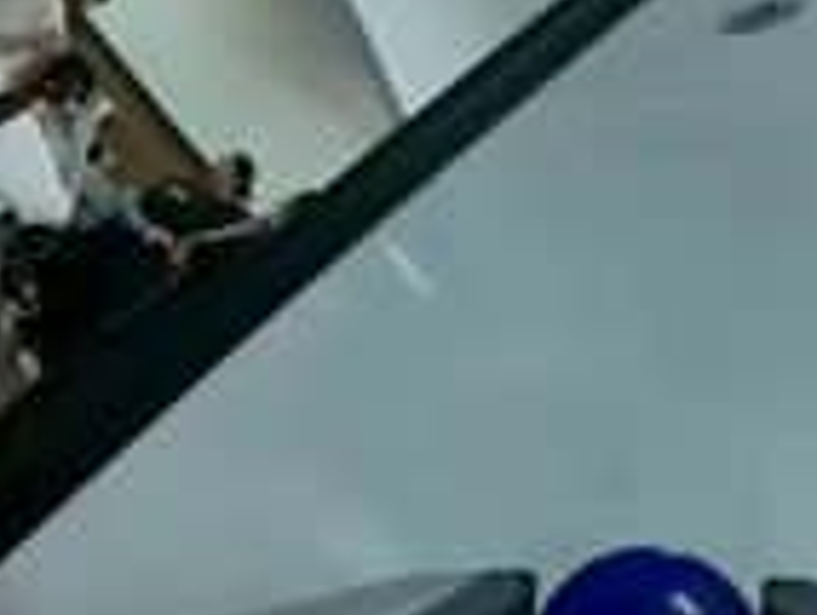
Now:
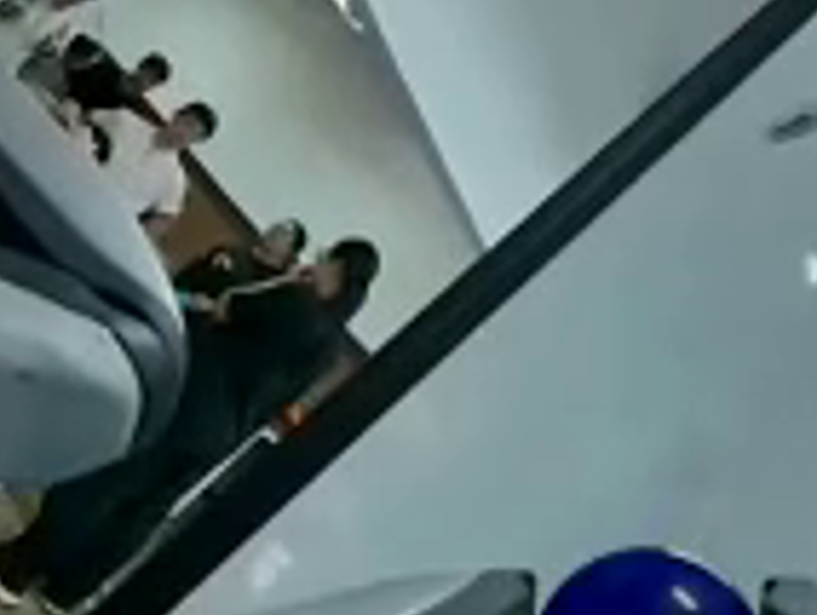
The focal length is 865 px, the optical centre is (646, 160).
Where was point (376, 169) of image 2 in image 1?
[329, 100]
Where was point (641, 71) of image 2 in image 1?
hidden
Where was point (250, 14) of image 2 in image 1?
out of view
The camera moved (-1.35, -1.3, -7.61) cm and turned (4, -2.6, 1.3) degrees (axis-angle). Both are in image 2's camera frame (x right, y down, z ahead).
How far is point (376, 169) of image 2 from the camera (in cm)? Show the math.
Match in image 1: (329, 100)
Lens distortion: too large to triangulate
Estimated depth ≈ 483.8 cm
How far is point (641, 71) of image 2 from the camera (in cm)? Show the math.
Match in image 1: hidden, so can't triangulate
Estimated depth ≈ 454.5 cm
